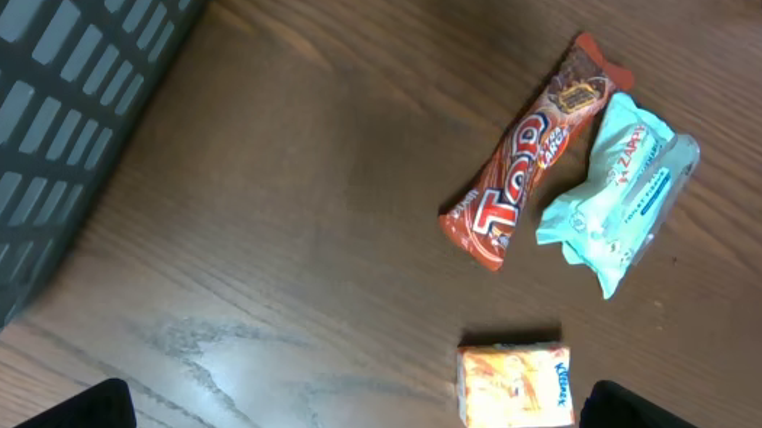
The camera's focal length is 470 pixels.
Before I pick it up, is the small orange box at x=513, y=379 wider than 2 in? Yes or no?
yes
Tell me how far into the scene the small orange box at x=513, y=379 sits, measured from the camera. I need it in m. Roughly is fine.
0.31 m
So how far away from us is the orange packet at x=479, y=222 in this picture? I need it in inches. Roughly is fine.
12 in
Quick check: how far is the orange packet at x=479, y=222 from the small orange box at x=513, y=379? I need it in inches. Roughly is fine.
4 in
